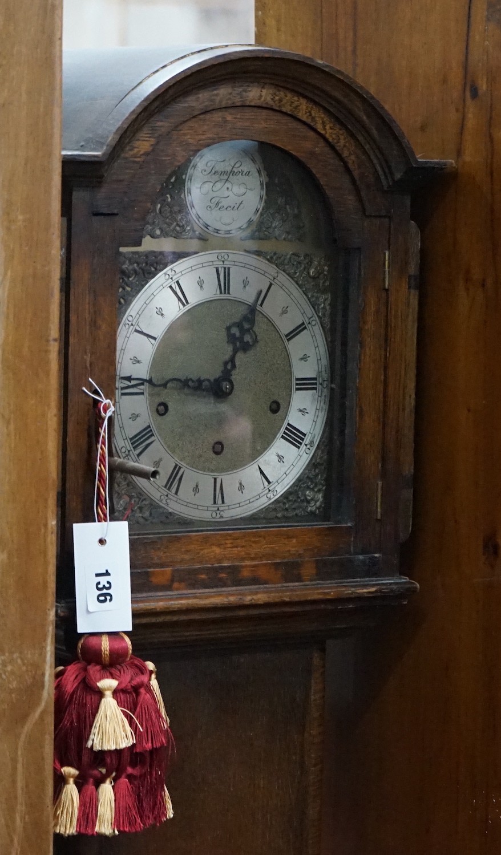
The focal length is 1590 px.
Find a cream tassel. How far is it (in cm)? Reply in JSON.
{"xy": [109, 722], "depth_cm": 110.9}
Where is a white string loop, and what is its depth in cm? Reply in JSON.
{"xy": [99, 447], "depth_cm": 114.4}
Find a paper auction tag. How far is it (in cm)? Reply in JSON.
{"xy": [102, 577], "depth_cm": 113.5}
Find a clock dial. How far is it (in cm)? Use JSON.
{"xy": [221, 385], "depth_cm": 120.6}
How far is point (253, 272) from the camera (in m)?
1.21
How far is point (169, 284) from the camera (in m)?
1.19
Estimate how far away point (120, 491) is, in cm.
118.6
